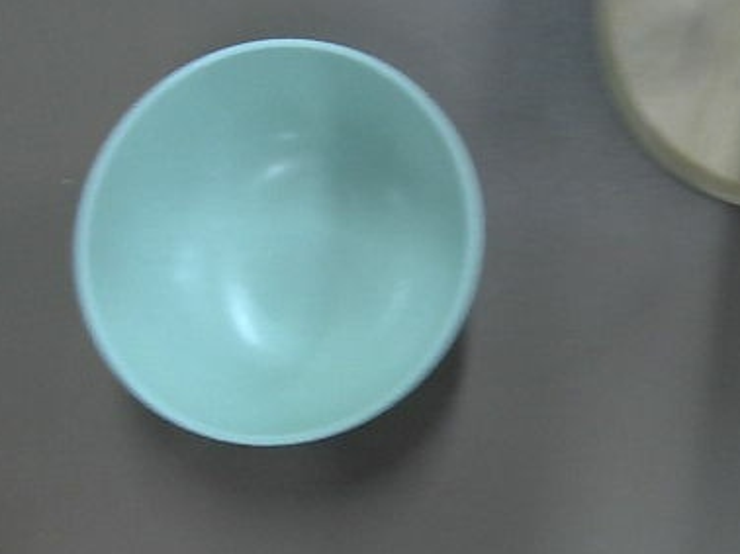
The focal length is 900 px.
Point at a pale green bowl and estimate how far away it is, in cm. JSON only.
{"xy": [280, 231], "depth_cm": 34.9}
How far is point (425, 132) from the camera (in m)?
0.30
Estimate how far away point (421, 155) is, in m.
0.31
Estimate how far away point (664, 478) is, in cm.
33.5
